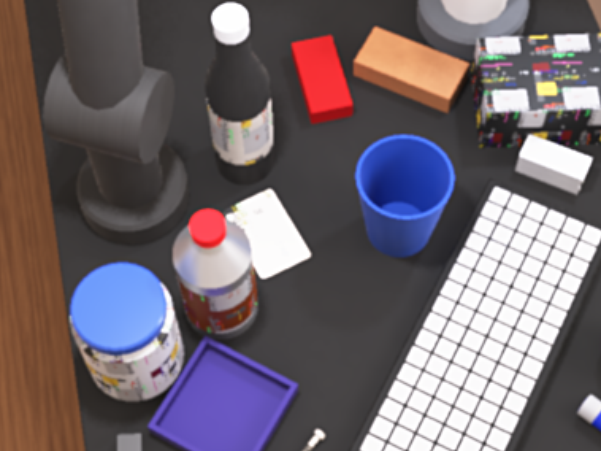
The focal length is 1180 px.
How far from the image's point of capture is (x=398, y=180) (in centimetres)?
114.6

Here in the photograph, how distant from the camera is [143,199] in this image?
3.716 feet

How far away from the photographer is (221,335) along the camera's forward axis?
43.45 inches

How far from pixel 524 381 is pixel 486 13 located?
393 mm

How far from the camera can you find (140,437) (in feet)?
3.462

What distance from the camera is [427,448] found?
1.041 m

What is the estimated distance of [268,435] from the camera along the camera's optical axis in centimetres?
105.3

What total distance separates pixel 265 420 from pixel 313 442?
4.9cm

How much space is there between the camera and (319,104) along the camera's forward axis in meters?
1.210

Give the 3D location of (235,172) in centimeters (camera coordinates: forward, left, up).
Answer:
(117.1, 6.5, 5.3)

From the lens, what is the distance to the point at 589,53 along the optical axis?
118.4 centimetres

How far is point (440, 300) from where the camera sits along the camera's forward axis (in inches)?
43.64

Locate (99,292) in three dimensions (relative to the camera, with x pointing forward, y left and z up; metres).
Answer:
(1.004, 0.173, -0.058)

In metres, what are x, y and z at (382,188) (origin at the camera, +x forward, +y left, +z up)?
(1.149, -0.080, 0.036)
